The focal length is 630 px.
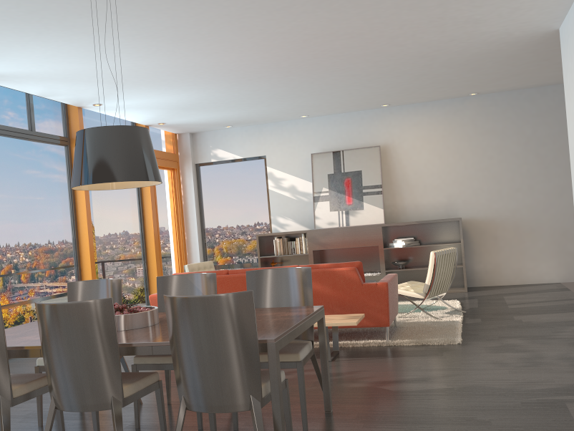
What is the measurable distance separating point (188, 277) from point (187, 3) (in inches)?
89.0

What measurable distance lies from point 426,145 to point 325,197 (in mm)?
1906

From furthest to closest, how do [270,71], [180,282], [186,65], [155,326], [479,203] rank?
[479,203], [270,71], [186,65], [180,282], [155,326]

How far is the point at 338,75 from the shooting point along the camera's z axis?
27.2ft

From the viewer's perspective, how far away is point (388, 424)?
3.87 metres

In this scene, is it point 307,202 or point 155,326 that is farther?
point 307,202

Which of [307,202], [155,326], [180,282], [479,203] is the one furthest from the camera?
[307,202]

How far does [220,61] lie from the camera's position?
23.3 feet

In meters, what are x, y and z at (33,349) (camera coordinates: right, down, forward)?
(-1.41, 0.74, 3.48)

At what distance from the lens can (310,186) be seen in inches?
446

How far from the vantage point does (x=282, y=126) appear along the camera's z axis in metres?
11.5

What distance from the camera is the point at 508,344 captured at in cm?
594

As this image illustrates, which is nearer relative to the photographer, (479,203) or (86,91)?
(86,91)

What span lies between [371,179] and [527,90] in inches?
111

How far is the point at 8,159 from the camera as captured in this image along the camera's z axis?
754 centimetres

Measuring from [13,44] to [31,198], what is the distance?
257 centimetres

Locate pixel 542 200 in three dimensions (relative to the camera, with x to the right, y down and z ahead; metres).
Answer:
(4.09, -0.24, 10.35)

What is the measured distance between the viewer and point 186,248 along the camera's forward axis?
11.9m

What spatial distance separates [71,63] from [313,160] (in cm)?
535

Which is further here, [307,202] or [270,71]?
[307,202]

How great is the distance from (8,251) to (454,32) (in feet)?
18.4

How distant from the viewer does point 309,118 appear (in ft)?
37.2

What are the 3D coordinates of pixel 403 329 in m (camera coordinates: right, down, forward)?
(1.26, 1.24, 6.93)
